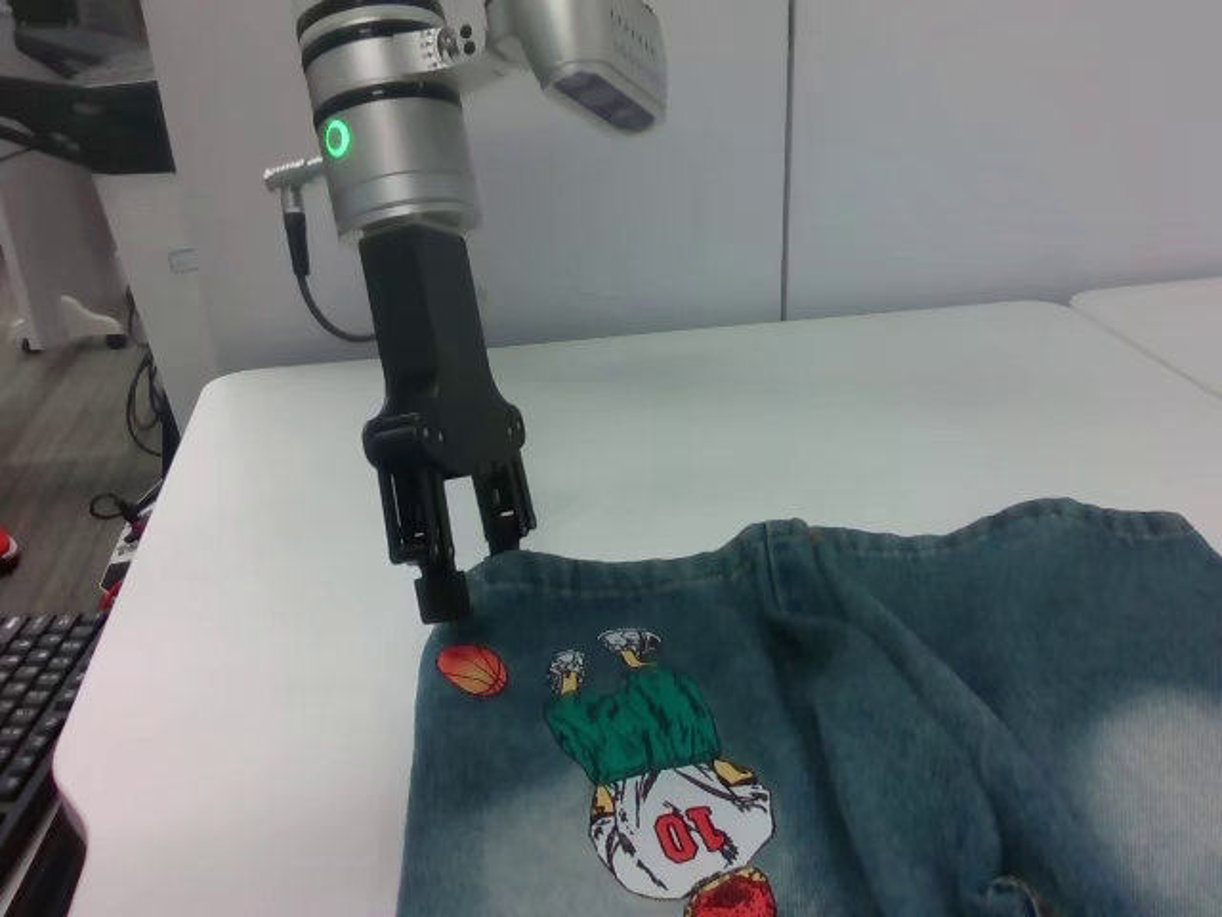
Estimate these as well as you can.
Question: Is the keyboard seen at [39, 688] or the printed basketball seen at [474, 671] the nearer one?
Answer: The printed basketball

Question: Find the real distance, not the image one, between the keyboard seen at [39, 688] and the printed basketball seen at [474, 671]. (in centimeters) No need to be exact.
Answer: 41 centimeters

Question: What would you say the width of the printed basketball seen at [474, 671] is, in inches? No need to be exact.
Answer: 1 inch

